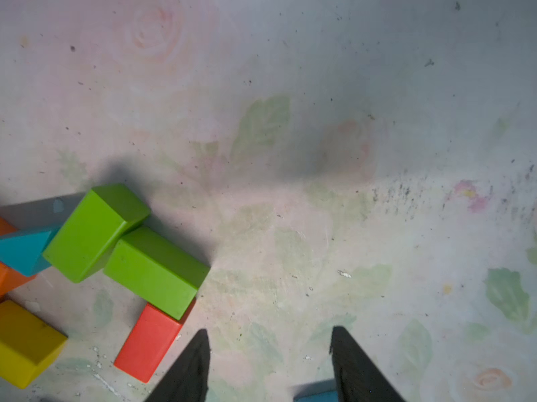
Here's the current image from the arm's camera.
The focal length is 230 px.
- How far ahead of the fingertips is the light-blue block at (x=17, y=249), measured along the gripper's pointing direction?
A: 60 millimeters
B: 121 millimeters
- A: 60 millimeters
- How far laterally do the gripper fingers have to travel to be aligned with the light-blue block at (x=17, y=249)?
A: right by 168 millimeters
B: left by 168 millimeters
- B: left by 168 millimeters
